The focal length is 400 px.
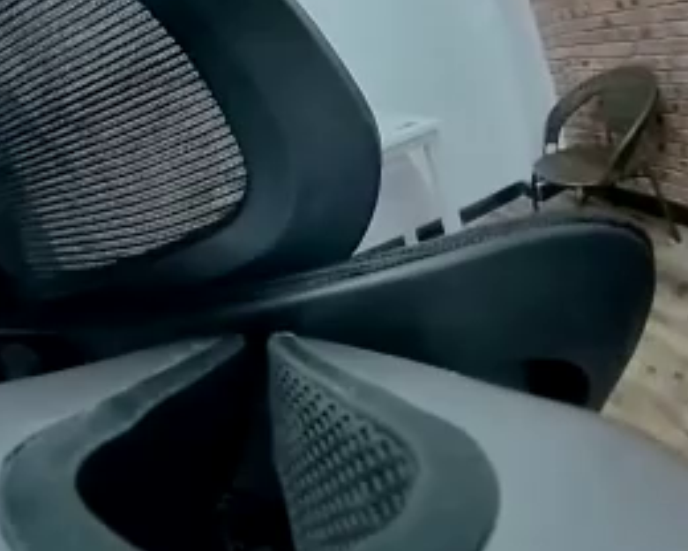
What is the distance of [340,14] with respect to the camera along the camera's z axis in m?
1.528

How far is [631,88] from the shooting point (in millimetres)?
1332

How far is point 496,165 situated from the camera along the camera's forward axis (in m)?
2.087

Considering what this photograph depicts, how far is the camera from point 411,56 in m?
1.707

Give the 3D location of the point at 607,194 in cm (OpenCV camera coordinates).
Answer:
(131.2, -31.5, 186.2)

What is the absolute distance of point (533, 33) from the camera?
1.690m

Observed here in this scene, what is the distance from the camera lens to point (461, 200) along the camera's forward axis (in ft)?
6.902

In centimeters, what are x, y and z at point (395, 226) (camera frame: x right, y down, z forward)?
(26.5, -24.1, 207.3)

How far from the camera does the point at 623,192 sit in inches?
69.27

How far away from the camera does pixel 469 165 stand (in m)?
2.038

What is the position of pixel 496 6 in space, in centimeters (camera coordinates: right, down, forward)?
(79.7, -121.3, 161.3)

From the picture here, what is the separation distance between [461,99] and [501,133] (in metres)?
0.314

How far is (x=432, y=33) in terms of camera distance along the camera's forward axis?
1.684 m
